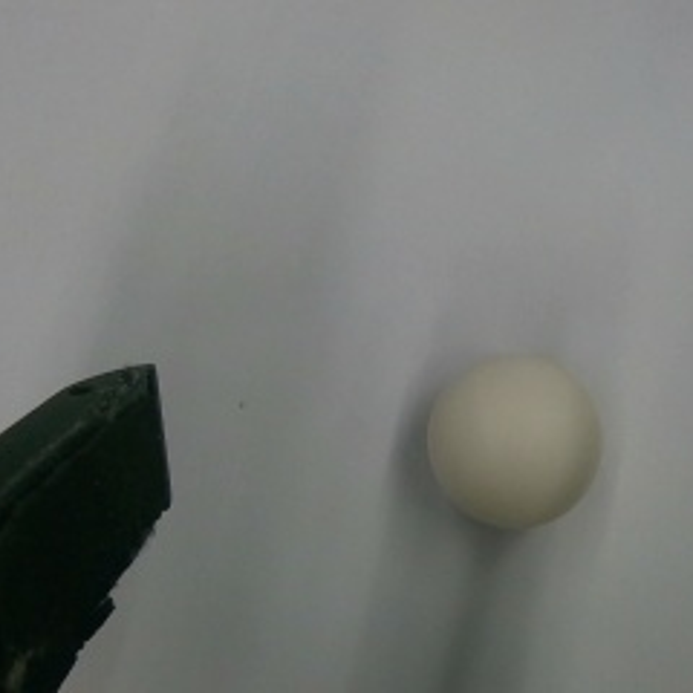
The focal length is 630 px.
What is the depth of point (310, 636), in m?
0.164
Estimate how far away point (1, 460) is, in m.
0.061
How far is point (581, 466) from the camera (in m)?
0.136
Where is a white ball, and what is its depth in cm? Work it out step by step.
Position in the image: (512, 440)
Endpoints: (425, 443), (602, 443)
Apparent span = 602 − 425 = 177 px
Real span ≈ 4.0 cm
Distance = focal length × real span / apparent span = 630 × 4.0 / 177 = 14.2 cm
